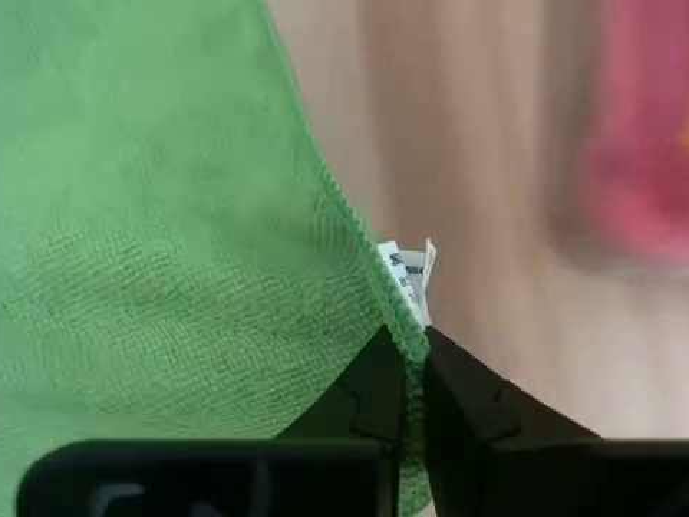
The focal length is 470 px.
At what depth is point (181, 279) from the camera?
0.147 m

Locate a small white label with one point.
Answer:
[409, 269]

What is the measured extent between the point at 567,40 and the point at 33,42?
7.53 inches

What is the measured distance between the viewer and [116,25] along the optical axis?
15.8 centimetres

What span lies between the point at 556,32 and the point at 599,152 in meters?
0.051

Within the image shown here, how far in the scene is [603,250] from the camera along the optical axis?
0.172m

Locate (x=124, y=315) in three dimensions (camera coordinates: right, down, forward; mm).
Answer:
(-67, 17, 146)

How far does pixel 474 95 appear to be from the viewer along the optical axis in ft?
0.561

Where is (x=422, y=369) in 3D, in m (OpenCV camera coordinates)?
(0.015, 0.021, 0.087)

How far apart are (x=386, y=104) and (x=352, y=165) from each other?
26 millimetres

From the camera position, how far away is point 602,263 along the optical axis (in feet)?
0.567

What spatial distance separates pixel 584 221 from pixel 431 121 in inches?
2.73

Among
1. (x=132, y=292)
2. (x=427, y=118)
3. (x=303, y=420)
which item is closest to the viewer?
(x=303, y=420)

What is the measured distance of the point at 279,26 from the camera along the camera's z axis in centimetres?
16.5

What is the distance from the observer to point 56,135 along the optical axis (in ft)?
0.512

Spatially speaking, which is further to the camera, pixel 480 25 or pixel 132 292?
pixel 480 25

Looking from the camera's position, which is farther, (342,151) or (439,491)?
(342,151)

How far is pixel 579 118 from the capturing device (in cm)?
17.5
